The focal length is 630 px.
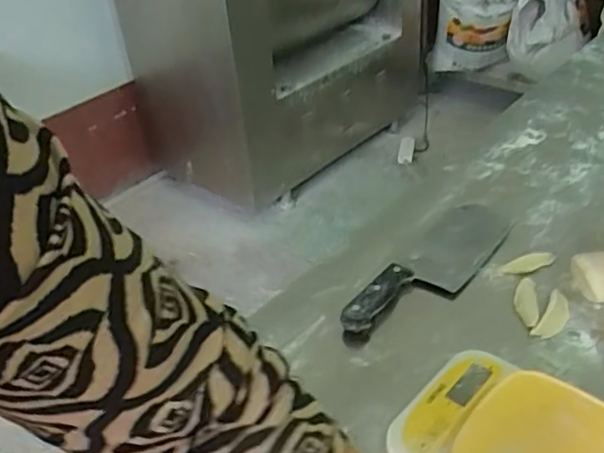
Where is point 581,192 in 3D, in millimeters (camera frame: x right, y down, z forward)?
(378, -46, 829)

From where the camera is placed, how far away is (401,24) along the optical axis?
7.565 ft

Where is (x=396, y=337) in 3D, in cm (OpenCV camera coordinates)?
(9.7, 11.3, 63.5)

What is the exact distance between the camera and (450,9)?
7.627ft

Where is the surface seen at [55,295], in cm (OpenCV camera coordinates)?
(-8.8, 2.5, 22.8)

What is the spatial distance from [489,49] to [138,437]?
236.8cm

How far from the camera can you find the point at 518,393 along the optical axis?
53.3 centimetres

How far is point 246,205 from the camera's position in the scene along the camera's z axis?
2.091m

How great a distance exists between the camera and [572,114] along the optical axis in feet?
3.252

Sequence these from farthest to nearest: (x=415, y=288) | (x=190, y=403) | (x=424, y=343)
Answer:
(x=415, y=288) > (x=424, y=343) > (x=190, y=403)

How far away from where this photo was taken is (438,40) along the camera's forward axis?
240.5 cm

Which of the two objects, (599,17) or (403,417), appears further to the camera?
(599,17)

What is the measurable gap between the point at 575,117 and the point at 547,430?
636mm

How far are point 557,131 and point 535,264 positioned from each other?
0.349 m

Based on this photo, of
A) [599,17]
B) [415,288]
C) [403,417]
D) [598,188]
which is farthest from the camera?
[599,17]

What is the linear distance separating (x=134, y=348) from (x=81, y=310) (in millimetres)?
28

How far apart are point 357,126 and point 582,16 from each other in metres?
0.887

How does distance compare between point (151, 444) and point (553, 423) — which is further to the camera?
point (553, 423)

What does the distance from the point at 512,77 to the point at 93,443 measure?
2441 mm

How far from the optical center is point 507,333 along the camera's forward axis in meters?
0.626

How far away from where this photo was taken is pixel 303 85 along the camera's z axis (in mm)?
1966

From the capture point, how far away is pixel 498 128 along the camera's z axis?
1.034 metres
